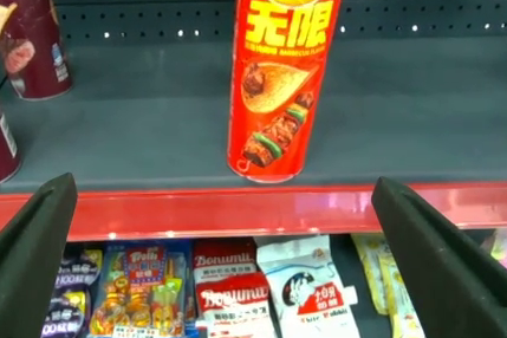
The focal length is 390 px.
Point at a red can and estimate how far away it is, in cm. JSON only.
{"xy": [285, 83], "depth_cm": 24.8}
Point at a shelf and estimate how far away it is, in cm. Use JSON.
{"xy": [140, 136], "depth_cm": 35.5}
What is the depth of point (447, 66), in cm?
46.4
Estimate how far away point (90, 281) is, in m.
0.692
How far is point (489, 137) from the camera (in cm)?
35.5
